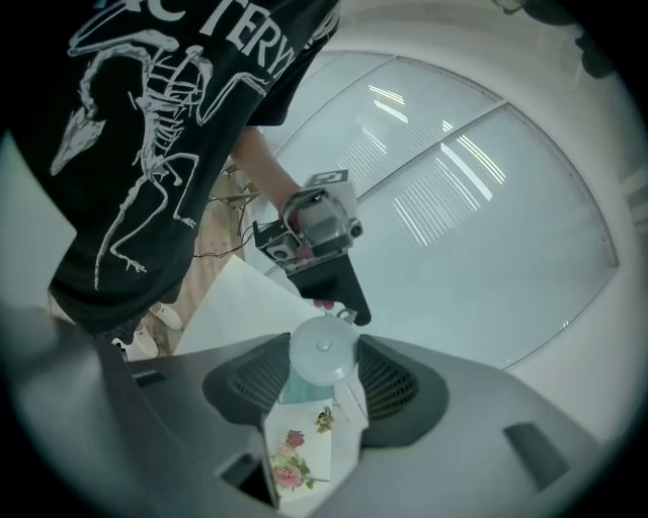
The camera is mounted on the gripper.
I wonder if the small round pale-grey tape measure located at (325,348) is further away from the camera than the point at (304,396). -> No.
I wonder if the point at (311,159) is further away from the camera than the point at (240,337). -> Yes.
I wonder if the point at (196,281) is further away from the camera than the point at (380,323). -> Yes.
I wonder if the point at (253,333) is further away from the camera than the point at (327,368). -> Yes.
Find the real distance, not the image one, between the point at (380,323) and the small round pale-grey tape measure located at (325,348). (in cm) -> 70.7
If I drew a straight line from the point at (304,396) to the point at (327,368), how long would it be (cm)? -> 51.2
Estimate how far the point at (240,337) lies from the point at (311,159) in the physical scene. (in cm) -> 118.4
